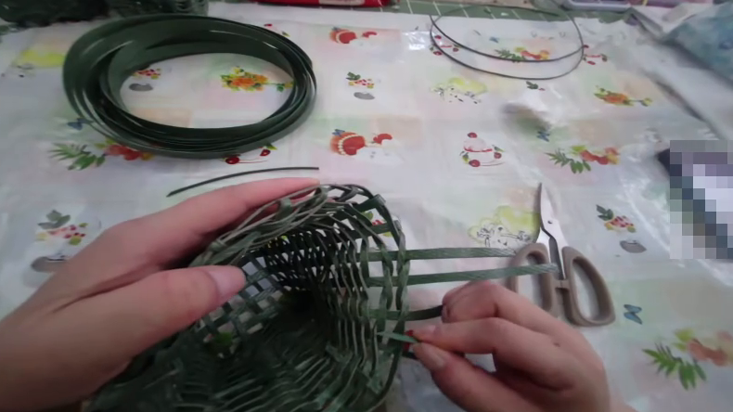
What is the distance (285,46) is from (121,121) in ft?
0.646

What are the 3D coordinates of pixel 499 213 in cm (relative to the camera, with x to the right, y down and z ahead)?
(13.1, 0.9, 28.5)

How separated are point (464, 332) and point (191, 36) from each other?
0.441m

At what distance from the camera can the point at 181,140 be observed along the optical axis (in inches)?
11.04

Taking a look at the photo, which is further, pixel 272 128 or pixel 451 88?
pixel 451 88

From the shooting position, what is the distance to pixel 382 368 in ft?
0.519

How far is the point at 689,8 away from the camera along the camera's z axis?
0.481 m

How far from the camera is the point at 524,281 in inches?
10.27

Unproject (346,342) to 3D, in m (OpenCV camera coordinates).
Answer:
(-0.011, 0.102, 0.170)

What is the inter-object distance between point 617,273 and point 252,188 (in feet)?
1.081

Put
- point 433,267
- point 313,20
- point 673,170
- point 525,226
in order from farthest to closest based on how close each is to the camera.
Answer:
point 313,20
point 673,170
point 525,226
point 433,267

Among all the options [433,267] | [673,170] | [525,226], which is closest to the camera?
[433,267]

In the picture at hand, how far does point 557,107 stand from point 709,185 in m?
0.205

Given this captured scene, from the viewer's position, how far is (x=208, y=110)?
0.311 metres

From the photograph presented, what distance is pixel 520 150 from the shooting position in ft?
1.078

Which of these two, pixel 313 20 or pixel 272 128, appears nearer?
pixel 272 128

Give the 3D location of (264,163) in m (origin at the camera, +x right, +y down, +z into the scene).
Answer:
(-0.100, -0.055, 0.283)

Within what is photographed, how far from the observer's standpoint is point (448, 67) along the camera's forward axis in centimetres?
38.9

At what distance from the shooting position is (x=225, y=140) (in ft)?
0.933

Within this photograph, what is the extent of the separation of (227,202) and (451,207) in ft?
0.689

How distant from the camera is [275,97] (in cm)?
32.8

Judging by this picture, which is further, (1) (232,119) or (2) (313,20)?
(2) (313,20)

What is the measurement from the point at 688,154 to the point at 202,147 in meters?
0.533
